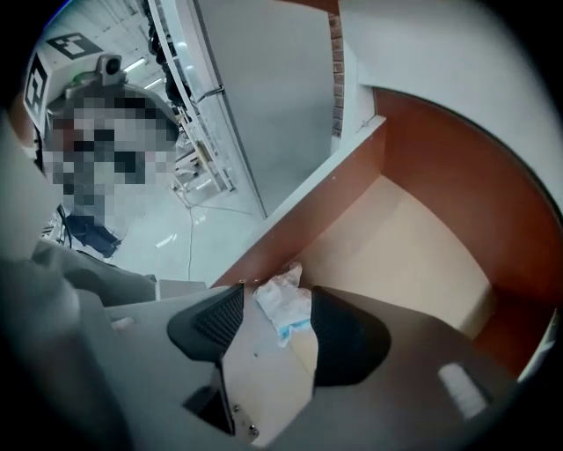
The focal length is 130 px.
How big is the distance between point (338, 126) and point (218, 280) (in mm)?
842

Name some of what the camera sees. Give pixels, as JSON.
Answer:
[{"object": "open wooden drawer", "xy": [414, 247]}]

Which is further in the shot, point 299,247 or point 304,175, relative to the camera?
point 304,175

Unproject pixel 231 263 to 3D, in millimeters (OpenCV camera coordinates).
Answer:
(-53, 44, 132)

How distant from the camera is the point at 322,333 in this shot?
70 millimetres

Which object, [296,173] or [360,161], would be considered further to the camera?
[296,173]

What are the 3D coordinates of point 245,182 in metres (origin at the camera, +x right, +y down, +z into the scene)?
(-0.156, -0.174, 0.558)

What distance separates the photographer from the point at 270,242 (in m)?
0.138

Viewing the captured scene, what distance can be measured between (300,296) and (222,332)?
4.33 inches

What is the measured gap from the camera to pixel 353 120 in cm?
9.7

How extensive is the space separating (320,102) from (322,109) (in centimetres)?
3.6

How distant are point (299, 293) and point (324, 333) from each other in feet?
0.282

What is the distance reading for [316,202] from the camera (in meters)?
0.129

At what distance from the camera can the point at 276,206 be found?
2.468 ft

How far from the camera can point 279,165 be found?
0.575 m

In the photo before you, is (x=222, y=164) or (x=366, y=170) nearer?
(x=366, y=170)

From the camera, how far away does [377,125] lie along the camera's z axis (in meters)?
0.096

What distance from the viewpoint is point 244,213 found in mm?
895
